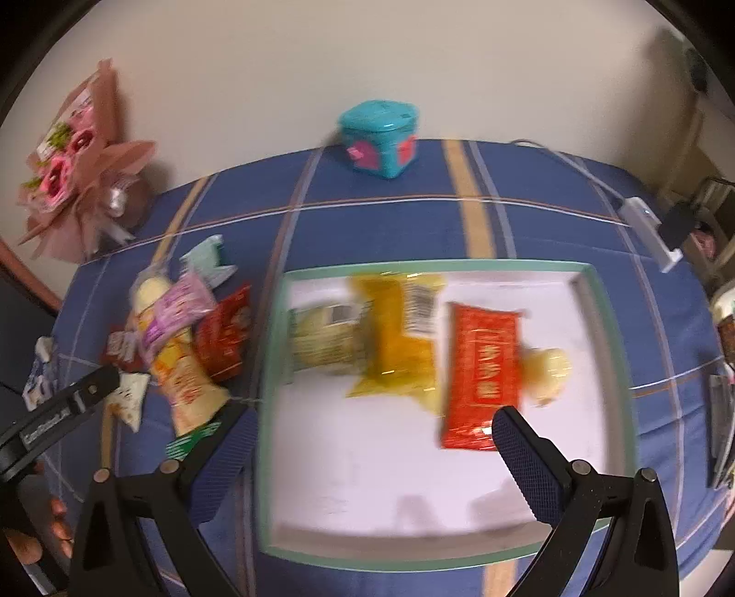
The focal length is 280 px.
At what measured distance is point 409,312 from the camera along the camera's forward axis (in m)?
0.18

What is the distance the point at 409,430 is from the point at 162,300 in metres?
0.26

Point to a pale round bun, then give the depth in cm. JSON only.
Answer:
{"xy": [549, 368], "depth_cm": 16.6}

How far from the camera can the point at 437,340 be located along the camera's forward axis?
0.22 m

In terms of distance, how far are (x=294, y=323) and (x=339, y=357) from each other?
56mm

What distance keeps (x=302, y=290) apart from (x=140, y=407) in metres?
0.22

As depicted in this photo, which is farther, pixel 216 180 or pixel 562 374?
pixel 216 180

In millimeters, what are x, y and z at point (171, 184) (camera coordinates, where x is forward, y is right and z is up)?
(407, -401, 277)

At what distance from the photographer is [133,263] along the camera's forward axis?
334 mm

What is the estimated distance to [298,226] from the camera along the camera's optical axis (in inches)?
11.75

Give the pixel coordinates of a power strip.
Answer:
(648, 225)

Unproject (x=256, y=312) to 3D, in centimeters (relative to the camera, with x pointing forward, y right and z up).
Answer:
(25.6, -11.1, 1.0)

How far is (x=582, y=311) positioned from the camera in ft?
0.71

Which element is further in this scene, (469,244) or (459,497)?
(469,244)

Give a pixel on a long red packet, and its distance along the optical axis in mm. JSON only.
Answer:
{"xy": [483, 368], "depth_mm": 197}

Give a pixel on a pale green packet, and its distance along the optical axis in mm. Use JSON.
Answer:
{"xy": [322, 340], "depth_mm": 203}

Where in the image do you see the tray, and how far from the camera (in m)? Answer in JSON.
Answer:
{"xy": [271, 413], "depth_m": 0.193}

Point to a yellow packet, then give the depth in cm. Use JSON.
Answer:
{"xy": [400, 340], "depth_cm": 17.9}

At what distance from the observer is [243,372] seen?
232mm

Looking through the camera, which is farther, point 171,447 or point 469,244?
point 469,244

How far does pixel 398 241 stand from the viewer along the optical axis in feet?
0.89

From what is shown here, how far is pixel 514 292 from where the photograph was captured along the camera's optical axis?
0.764 ft

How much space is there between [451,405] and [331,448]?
94mm
